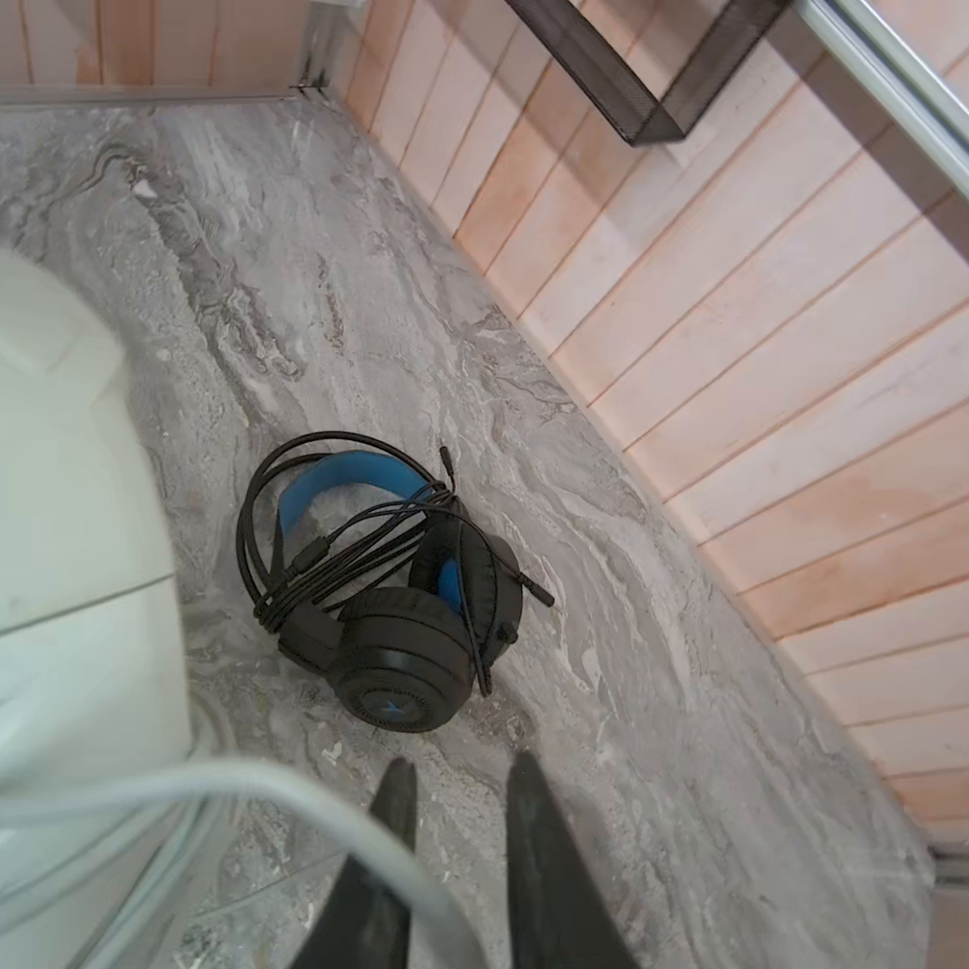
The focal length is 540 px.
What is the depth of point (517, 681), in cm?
45.6
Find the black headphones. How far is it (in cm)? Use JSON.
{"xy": [419, 637], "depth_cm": 32.9}
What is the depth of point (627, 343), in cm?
63.2
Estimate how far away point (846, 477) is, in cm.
54.2
